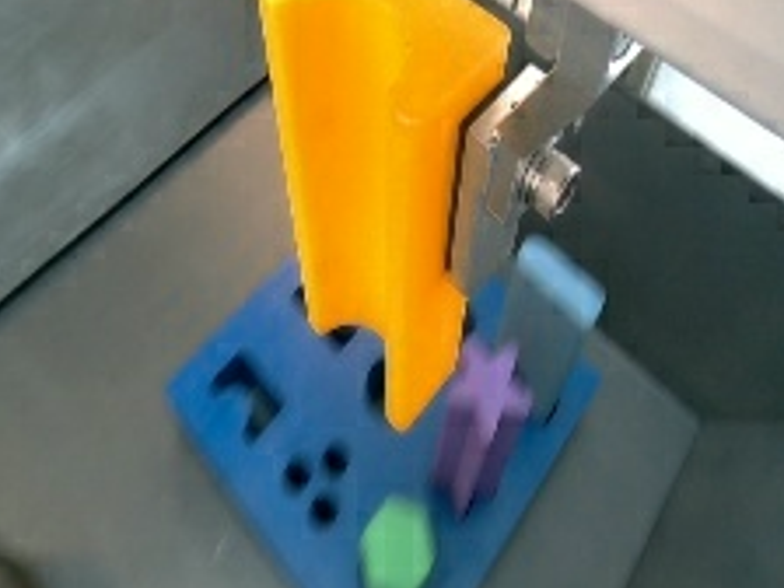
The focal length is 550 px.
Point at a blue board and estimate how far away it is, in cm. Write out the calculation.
Location: (292, 428)
Edge pixels: (189, 361), (498, 547)
Size in pixels = √((498 - 189)² + (547 - 361)²) = 361 px
Physical size ≈ 23.9 cm
Distance from the camera = focal length × physical size / size in pixels = 550 × 23.9 / 361 = 36.4 cm
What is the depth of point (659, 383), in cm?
45.5
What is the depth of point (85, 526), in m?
0.402
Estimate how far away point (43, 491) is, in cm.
41.3
